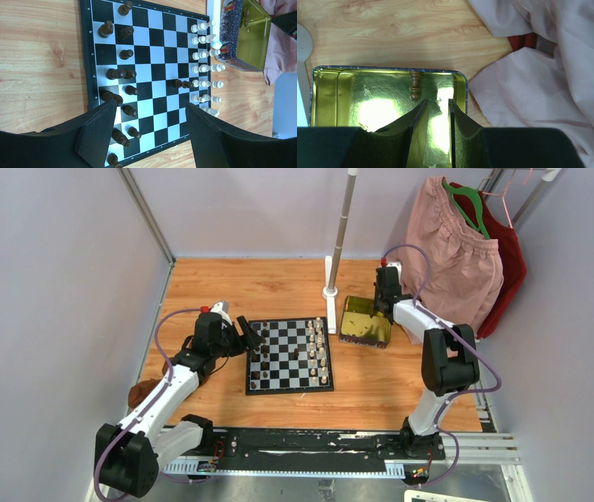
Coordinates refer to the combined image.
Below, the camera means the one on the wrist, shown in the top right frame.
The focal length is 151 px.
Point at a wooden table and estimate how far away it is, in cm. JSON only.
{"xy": [384, 28], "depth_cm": 21.3}
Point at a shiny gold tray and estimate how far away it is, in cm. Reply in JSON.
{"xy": [325, 87], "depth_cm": 17.7}
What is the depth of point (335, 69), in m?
0.173
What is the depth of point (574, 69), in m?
0.149
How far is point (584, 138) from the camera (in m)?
0.208
